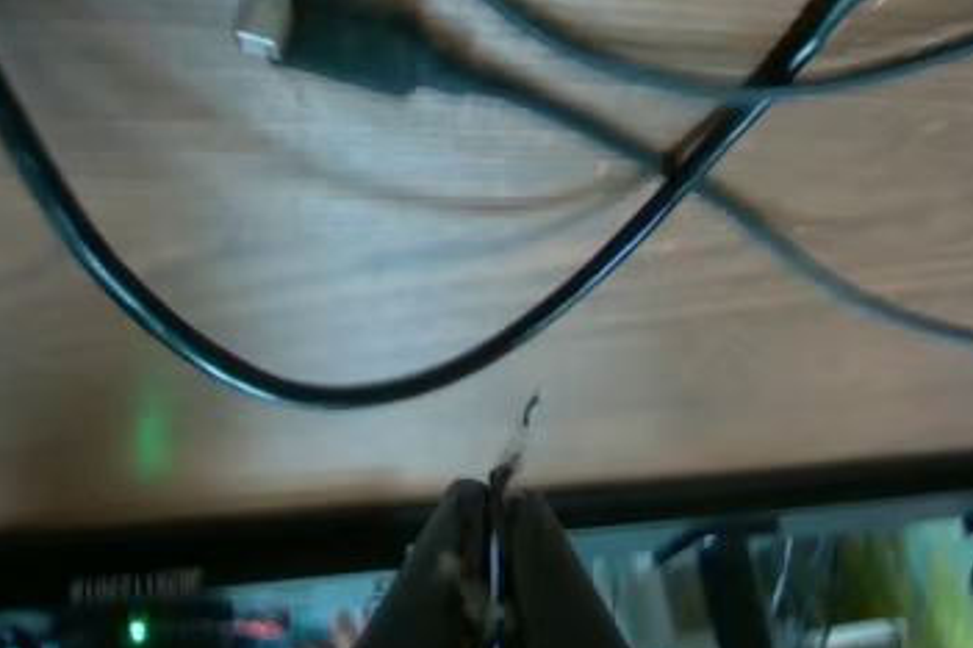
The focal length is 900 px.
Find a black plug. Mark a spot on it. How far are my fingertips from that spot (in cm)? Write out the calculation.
Where the fingertips would meet: pixel (498, 527), depth ~ 9.5 cm
Black plug: pixel (322, 31), depth ~ 12.8 cm
Ahead = object depth - fingertip depth = 12.8 - 9.5 = 3.3 cm
Right of the fingertips ~ -2.5 cm
Down from the fingertips ~ -5.9 cm
Distance = sqrt(ahead**2 + right**2 + down**2) = sqrt(3.3**2 + (-2.5)**2 + (-5.9)**2) = 7.2 cm
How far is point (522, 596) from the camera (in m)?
0.067
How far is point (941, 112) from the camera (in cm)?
18.2
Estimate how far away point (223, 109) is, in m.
0.151
